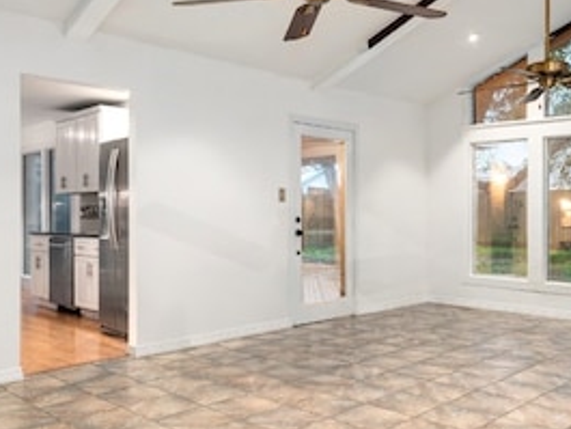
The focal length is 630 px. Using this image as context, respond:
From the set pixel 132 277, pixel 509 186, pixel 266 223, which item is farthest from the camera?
pixel 509 186

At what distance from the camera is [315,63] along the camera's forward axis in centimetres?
642

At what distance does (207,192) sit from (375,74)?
7.95 ft

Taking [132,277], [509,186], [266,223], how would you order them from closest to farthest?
[132,277] < [266,223] < [509,186]

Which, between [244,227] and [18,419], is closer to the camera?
[18,419]

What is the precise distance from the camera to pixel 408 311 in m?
7.50

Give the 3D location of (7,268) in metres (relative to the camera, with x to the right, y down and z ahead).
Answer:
(-1.99, 0.39, 4.65)

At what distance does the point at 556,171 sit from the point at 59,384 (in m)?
5.63

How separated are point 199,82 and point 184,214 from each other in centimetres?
121

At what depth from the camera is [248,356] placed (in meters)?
5.33

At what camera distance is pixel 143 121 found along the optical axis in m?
5.42

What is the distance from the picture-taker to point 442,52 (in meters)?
6.89

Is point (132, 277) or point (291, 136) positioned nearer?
point (132, 277)

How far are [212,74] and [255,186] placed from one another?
3.77ft

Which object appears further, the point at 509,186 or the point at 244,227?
the point at 509,186

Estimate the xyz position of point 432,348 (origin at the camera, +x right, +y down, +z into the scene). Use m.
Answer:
(1.31, 1.19, 5.55)

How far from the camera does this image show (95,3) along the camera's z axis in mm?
4503

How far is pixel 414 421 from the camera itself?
367 cm

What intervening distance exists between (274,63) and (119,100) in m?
1.81

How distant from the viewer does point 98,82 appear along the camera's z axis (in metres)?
5.14

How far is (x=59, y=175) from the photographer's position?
7.64 metres

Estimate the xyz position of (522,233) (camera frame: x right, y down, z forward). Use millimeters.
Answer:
(2839, 235, 7414)

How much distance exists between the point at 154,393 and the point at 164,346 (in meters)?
1.22
